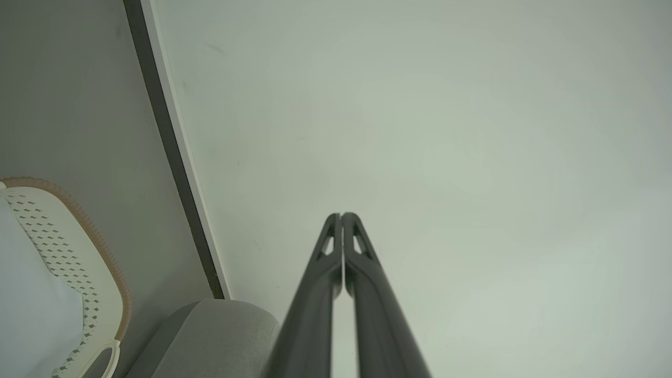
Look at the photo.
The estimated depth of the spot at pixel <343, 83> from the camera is 60 centimeters.
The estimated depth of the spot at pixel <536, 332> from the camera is 99 centimeters.
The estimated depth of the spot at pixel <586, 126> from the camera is 61 centimeters.
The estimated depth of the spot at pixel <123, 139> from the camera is 56 centimeters.
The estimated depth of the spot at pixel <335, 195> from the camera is 74 centimeters.
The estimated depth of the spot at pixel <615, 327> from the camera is 97 centimeters.
